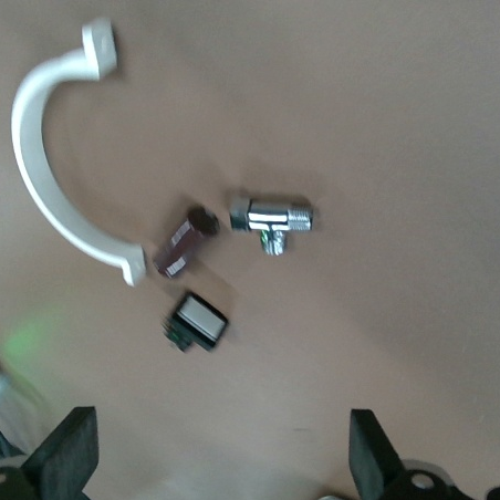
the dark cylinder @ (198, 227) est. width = 2.2 centimetres.
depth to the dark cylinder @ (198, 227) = 32.0 centimetres.
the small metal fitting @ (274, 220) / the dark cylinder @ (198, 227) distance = 5.8 centimetres.
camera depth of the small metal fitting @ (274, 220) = 30.5 centimetres.
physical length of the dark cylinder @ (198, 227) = 6.6 centimetres.
